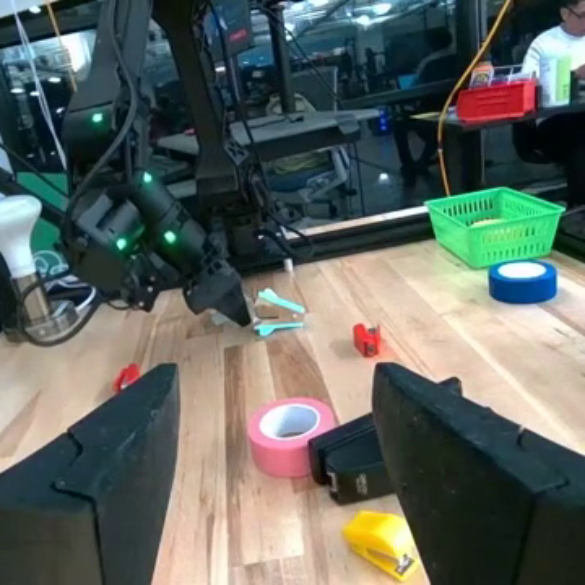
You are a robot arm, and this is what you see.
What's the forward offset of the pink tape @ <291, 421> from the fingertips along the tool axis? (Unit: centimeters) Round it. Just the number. 22
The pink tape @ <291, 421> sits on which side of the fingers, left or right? right
